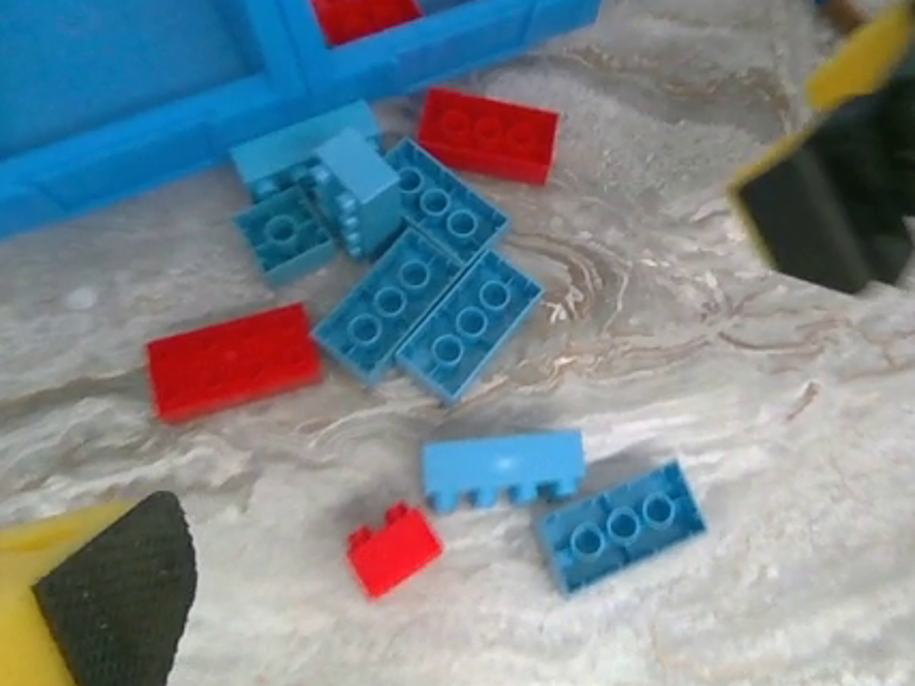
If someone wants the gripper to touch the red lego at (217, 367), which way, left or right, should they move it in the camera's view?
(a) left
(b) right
a
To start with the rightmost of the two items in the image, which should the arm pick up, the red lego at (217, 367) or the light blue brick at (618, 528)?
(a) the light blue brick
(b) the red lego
a
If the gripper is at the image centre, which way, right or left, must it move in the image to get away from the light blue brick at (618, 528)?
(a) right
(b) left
b
